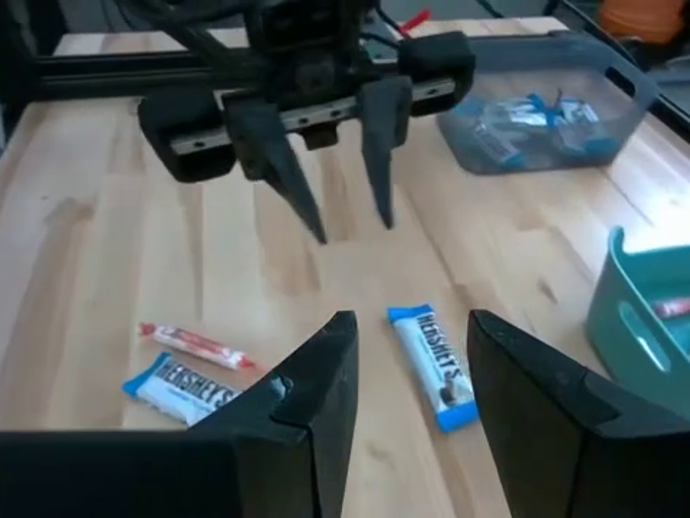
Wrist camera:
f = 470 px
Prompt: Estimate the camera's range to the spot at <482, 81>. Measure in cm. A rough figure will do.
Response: 55 centimetres

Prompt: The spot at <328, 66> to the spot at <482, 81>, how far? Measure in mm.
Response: 349 millimetres

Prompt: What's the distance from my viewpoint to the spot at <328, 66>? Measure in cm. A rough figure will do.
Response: 26 centimetres

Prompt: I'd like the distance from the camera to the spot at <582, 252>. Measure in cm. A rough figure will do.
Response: 38 centimetres

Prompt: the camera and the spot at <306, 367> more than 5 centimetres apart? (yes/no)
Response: yes

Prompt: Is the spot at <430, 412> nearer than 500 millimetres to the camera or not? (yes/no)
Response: yes

